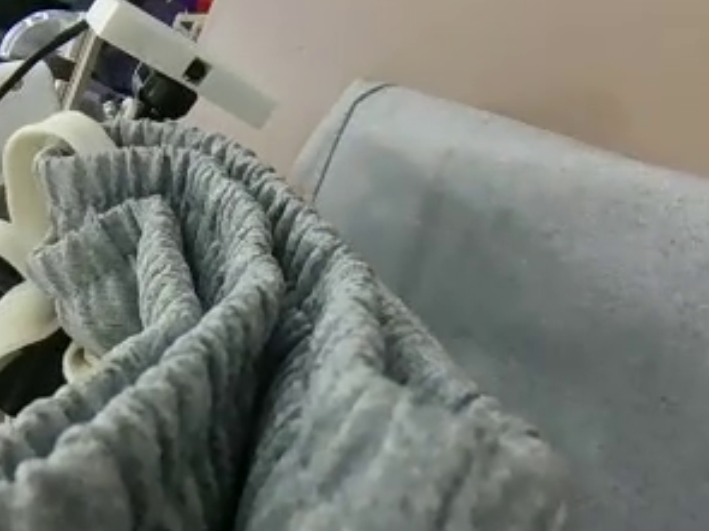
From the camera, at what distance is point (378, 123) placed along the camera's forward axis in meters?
0.324

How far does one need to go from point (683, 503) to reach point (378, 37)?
0.256m

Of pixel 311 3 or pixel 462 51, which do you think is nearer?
pixel 462 51

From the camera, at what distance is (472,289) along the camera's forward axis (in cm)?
24.0

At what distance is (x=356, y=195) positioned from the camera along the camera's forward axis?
12.80 inches

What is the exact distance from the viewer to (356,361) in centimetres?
9.9

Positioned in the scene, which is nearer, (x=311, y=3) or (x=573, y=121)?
(x=573, y=121)

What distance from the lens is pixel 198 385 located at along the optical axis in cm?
9.6

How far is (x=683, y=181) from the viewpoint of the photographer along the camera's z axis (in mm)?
180

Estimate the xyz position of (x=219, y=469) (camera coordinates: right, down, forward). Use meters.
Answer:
(-0.015, 0.023, 0.095)

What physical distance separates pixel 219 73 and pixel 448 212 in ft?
0.337

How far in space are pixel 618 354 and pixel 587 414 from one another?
15 mm

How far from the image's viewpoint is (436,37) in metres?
0.312

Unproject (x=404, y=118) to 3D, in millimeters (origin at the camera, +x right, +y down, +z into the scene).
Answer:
(18, -52, 306)

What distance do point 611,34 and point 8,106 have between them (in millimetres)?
217

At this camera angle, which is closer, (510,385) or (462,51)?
(510,385)

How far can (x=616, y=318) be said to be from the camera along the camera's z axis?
0.614ft

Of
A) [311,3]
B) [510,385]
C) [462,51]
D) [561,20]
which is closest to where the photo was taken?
[510,385]

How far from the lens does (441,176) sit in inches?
10.85

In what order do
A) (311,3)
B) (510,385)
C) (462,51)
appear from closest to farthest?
(510,385), (462,51), (311,3)

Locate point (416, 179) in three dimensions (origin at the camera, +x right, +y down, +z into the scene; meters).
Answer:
(0.021, -0.029, 0.289)

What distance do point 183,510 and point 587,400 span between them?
0.392 ft
